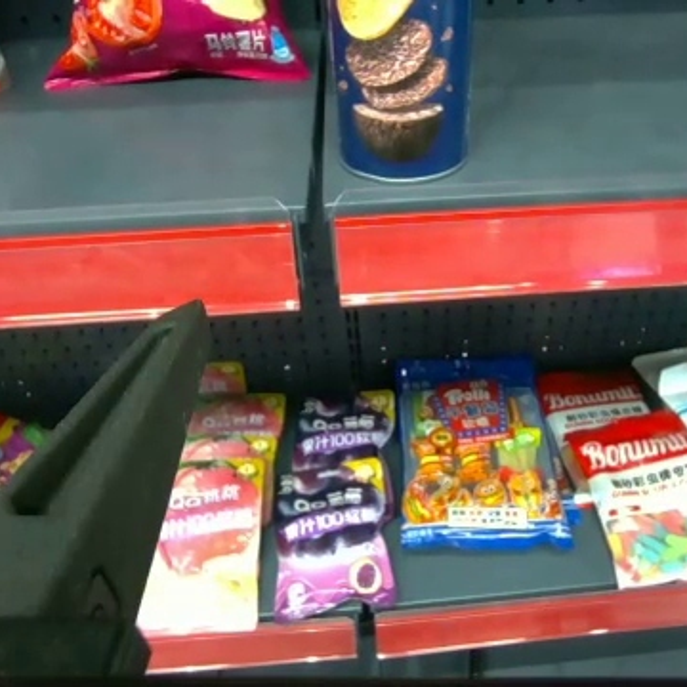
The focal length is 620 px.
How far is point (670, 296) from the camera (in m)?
0.736
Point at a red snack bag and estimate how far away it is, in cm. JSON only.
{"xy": [138, 39], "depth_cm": 38.3}
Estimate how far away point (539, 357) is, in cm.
78.0
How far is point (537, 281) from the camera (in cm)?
28.7
